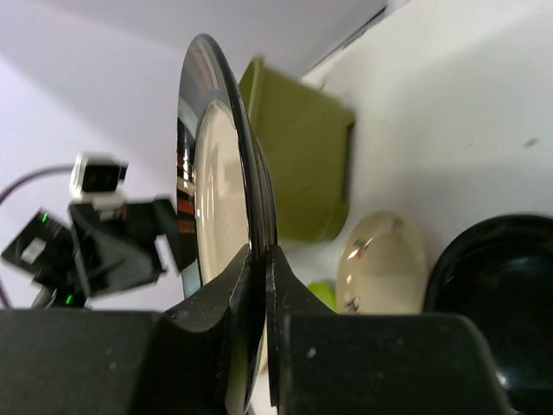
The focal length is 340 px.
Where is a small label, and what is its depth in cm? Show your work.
Location: (35, 248)
Edges: (25, 260), (42, 240)
Size in the image = √((42 - 25)² + (260 - 240)²) = 26 px
Physical size ≈ 2.8 cm
Depth = focal length × physical size / size in the image = 340 × 2.8 / 26 = 36.6 cm
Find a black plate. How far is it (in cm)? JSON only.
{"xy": [492, 277], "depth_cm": 25.3}
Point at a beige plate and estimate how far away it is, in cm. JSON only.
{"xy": [383, 268], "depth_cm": 38.1}
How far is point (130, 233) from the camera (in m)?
0.377
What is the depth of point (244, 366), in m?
0.089
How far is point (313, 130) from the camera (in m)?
0.473
